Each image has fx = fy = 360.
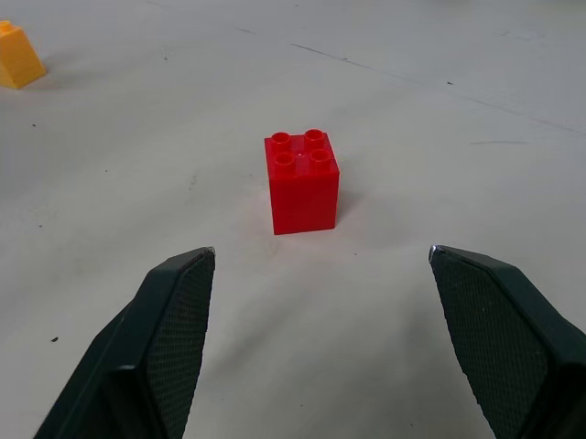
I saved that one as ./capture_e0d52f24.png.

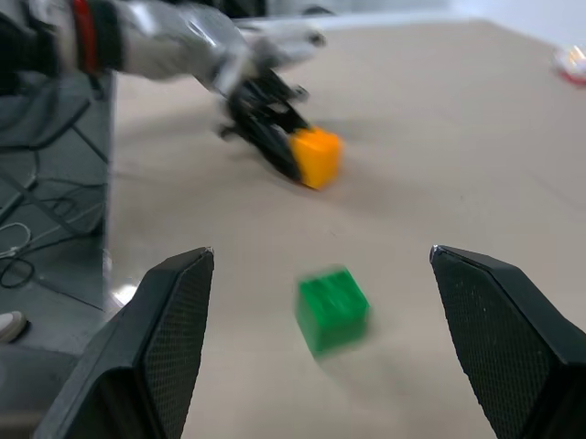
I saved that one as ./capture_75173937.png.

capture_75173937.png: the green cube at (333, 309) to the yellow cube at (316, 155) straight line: 154mm
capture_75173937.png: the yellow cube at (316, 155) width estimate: 40mm
